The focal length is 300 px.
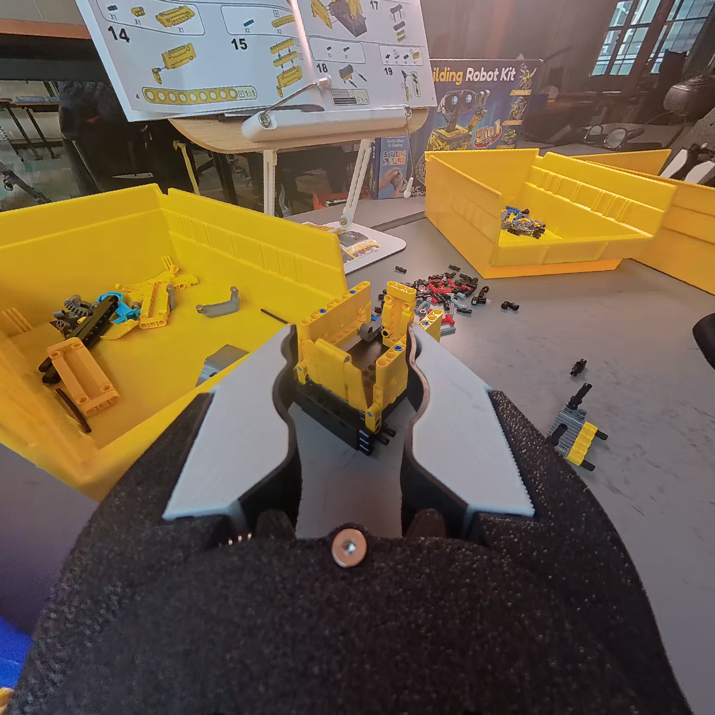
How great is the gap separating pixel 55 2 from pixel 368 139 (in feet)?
10.346

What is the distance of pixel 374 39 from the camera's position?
1.104 ft

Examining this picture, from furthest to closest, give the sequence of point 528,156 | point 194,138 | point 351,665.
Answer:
1. point 528,156
2. point 194,138
3. point 351,665

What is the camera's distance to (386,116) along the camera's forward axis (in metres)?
0.343

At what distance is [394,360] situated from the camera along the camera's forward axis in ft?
0.568

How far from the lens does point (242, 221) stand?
0.947 feet

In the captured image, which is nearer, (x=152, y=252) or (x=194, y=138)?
(x=194, y=138)

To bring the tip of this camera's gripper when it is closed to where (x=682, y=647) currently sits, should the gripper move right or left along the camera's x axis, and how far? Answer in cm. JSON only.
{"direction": "right", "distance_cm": 14.6}

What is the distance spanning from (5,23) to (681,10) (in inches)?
250.06

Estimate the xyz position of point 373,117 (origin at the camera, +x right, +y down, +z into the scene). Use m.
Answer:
(0.018, -0.268, 0.335)

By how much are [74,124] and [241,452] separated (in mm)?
2618

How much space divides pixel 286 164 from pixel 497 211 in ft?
7.169

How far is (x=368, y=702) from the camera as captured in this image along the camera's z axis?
0.037m

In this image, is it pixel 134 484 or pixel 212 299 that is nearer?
pixel 134 484

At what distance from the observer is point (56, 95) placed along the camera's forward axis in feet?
11.592

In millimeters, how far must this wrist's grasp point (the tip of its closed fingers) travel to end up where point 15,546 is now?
222

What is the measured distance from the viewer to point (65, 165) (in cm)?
342.1

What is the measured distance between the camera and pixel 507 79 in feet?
1.888

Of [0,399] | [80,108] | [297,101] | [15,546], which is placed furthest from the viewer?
[80,108]

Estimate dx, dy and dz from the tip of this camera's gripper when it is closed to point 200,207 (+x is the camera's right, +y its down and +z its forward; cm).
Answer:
(-16.6, -14.4, 16.5)

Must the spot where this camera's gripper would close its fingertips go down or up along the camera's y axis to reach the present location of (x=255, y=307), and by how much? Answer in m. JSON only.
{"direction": "up", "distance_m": 0.043}

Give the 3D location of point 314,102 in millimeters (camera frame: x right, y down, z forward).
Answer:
(-42, -249, 293)

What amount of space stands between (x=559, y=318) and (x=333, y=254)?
257 mm

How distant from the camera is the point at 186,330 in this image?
306 mm

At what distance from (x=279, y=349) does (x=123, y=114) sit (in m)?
2.454

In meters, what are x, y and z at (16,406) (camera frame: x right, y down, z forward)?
(-0.165, 0.024, 0.145)
